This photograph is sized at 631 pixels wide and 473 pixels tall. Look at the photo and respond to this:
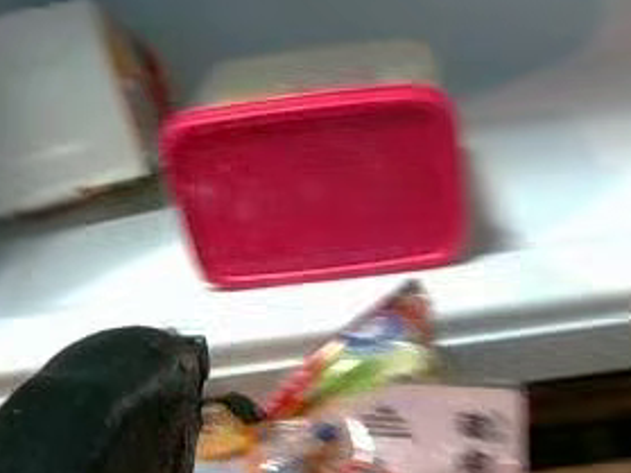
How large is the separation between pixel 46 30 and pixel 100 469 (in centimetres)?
29.7

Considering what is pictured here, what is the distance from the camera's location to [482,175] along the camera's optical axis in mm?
342

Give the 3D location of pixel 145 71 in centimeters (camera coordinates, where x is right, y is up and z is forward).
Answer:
(-6.3, 6.2, 36.2)

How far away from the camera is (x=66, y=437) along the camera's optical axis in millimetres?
72

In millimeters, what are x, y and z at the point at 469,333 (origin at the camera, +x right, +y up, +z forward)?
(49, -31, 285)

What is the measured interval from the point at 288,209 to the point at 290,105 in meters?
0.035

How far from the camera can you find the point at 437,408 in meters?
0.226

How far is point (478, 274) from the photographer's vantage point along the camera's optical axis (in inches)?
11.66

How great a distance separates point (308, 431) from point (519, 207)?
134 mm

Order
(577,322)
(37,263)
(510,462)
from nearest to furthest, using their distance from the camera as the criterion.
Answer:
(510,462), (577,322), (37,263)

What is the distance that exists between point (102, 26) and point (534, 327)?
189mm

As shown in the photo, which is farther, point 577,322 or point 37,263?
point 37,263

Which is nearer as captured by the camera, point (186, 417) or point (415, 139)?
point (186, 417)

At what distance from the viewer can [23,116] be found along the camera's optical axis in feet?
1.137

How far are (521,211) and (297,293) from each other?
0.276ft

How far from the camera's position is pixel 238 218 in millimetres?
303

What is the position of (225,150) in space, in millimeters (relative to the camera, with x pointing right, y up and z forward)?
(-27, 26, 293)

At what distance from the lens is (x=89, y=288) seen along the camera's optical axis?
1.070ft

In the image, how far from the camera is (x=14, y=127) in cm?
34.7

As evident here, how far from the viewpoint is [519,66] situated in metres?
0.414

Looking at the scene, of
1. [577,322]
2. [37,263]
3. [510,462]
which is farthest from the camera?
[37,263]

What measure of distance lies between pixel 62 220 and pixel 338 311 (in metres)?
0.125

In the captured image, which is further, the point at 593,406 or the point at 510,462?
the point at 593,406
